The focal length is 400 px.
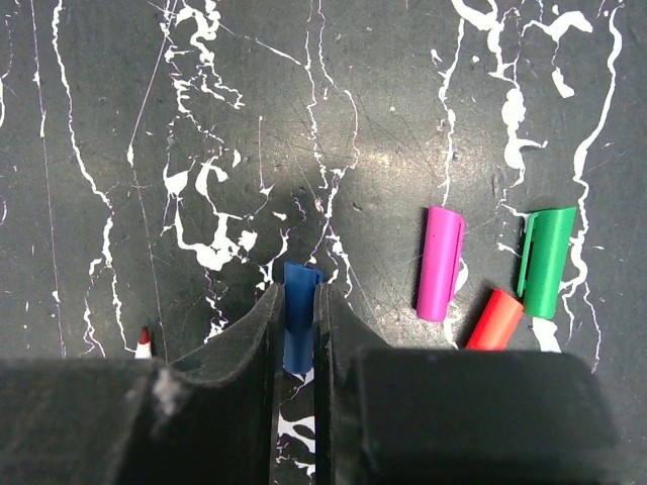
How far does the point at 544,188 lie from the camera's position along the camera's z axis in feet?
0.490

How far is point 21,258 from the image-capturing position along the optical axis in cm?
15.2

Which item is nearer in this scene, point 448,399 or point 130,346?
point 448,399

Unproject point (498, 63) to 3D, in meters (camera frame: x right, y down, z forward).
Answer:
(0.063, -0.066, 0.143)

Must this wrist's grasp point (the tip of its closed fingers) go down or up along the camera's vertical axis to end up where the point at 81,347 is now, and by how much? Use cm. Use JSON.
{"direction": "down", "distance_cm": 2.3}

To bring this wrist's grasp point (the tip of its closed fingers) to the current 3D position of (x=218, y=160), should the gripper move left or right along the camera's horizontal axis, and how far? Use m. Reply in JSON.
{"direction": "left", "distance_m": 0.031}

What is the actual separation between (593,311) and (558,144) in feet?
0.220

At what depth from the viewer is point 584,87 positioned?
144 millimetres

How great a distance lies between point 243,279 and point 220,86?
7.2cm

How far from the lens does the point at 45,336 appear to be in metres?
0.156

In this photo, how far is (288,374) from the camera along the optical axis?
0.522 feet

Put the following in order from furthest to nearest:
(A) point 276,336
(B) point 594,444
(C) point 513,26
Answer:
(C) point 513,26 → (A) point 276,336 → (B) point 594,444

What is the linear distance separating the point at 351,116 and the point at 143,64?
0.255 ft

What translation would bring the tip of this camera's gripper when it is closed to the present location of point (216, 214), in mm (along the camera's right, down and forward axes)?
(-32, -29, 1)

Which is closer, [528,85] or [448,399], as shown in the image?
[448,399]

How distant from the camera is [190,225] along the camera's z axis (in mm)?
151

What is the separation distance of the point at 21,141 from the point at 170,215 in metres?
0.061

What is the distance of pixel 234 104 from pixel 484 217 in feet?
0.337

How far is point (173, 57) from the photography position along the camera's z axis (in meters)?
0.142

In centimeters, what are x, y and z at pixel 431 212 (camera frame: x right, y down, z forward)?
(3.8, -1.2, 14.2)

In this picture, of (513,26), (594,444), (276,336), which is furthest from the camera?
(513,26)

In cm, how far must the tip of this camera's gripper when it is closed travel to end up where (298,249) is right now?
1.6

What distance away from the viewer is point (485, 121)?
0.478 ft

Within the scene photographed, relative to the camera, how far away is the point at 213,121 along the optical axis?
5.72 inches

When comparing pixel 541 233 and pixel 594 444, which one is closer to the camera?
pixel 594 444

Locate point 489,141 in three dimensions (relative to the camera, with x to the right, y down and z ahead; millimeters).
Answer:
(61, -39, 147)

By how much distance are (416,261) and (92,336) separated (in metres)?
0.131
